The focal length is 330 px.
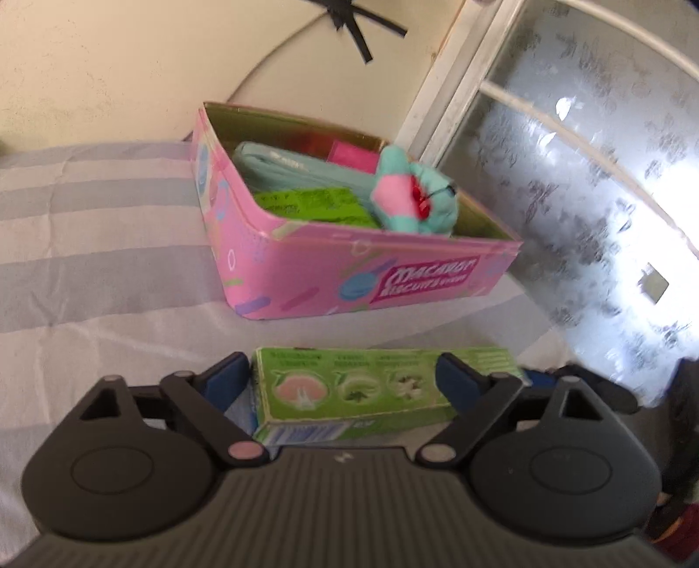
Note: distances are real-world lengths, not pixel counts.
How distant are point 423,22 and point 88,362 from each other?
0.647 meters

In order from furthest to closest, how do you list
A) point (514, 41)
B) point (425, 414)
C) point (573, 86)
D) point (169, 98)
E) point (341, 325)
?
point (514, 41), point (573, 86), point (169, 98), point (341, 325), point (425, 414)

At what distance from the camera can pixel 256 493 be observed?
4.9cm

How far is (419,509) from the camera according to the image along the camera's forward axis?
0.150 ft

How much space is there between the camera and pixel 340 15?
35.9cm

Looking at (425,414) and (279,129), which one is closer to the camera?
(425,414)

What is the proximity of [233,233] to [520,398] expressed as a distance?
0.548 feet

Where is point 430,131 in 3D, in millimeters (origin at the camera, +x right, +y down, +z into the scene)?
(176, -302, 590)

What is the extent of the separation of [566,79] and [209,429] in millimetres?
647

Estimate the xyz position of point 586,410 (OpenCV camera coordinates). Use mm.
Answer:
(70, 37, 70)

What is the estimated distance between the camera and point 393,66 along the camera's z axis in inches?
18.91

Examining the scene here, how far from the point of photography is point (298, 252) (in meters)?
0.174

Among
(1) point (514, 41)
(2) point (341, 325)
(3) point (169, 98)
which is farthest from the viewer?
(1) point (514, 41)

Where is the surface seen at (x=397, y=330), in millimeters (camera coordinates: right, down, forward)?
(42, 35, 243)

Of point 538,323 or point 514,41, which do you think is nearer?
point 538,323

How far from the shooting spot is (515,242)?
0.996ft

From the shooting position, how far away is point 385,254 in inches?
8.16

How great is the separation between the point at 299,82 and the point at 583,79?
475 mm

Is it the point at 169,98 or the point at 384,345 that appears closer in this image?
the point at 384,345

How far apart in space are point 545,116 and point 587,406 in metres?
0.558

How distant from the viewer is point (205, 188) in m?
0.246

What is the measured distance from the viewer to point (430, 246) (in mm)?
225

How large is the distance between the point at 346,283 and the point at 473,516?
6.83 inches
